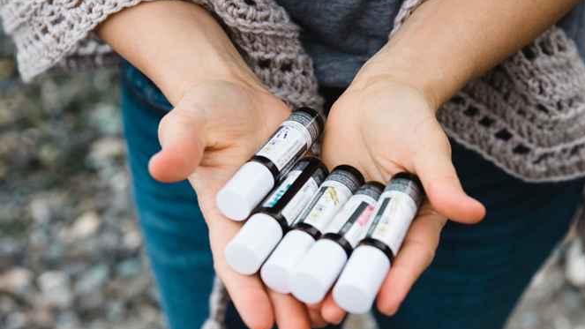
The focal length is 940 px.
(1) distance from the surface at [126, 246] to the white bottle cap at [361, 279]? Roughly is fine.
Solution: 0.88 meters
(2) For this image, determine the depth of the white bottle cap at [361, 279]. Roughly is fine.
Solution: 0.53 meters
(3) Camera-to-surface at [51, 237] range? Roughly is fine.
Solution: 1.37 meters
